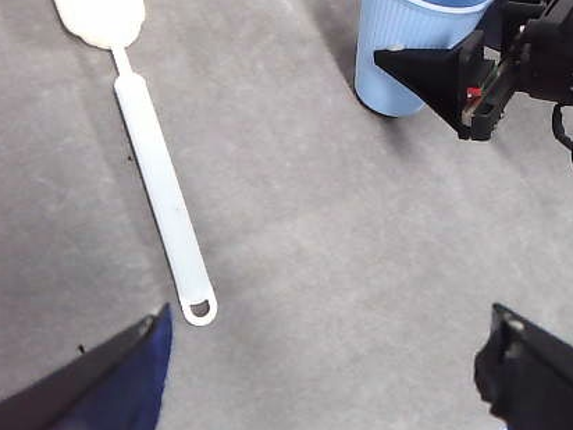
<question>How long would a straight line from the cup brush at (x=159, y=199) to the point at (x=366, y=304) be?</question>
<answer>0.142 meters</answer>
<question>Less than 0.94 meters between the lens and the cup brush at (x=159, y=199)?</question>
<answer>yes</answer>
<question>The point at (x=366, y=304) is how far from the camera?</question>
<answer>0.397 meters</answer>
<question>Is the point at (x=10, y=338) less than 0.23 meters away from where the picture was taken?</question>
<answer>no</answer>
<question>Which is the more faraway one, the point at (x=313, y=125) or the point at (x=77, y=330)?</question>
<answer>the point at (x=313, y=125)</answer>
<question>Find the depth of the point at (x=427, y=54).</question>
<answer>0.384 meters</answer>
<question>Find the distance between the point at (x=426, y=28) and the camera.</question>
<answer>0.380 meters</answer>
